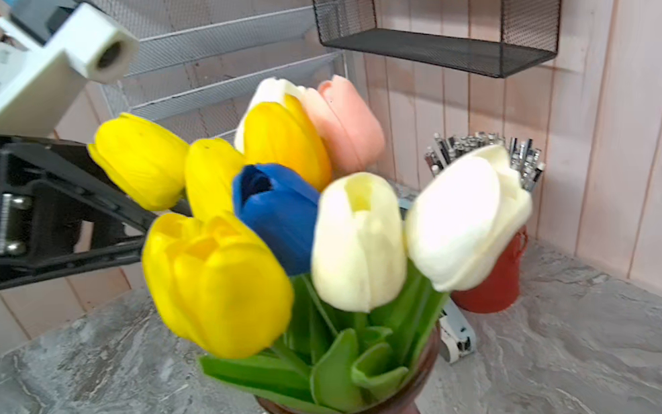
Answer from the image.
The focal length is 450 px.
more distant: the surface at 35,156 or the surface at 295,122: The surface at 35,156
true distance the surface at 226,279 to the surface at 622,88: 52.2 cm
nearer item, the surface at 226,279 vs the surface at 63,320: The surface at 226,279
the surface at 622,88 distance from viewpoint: 47.5 cm
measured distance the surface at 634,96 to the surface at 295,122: 46.0 cm
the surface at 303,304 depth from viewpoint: 18.3 cm
